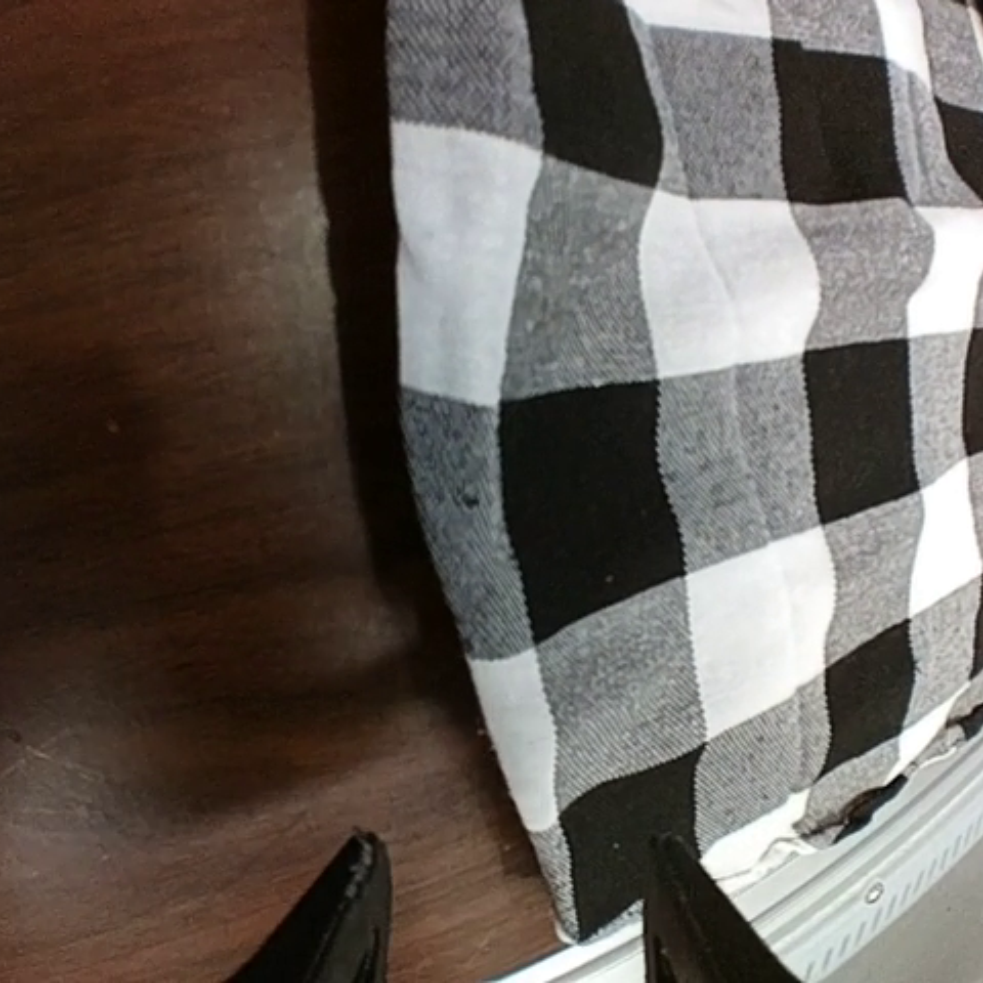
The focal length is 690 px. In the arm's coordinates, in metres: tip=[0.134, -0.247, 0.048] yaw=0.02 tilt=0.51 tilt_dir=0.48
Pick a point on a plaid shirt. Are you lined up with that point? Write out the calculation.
Plaid shirt: pixel (766, 275)
Going straight down, the gripper lands at: (423, 744)
Offset right in the picture ≈ 0.072 m
Offset up in the picture ≈ 0.093 m
Picture right, in the arm's axes = (cos(yaw), sin(yaw)) = (cos(0.02), sin(0.02)) = (1.000, 0.020)
Picture up, in the arm's axes = (-sin(yaw), cos(yaw)) = (-0.020, 1.000)
Move = offset right * picture right + offset up * picture up = 0.072 * (1.000, 0.020) + 0.093 * (-0.020, 1.000) = (0.070, 0.094) m
Target = tip + move = (0.134, -0.247) + (0.070, 0.094) = (0.204, -0.153) m
Distance to move = sqrt(0.070^2 + 0.094^2) = 0.117 m
Lined up (within 0.02 m)? 0.117 >= 0.02, so no
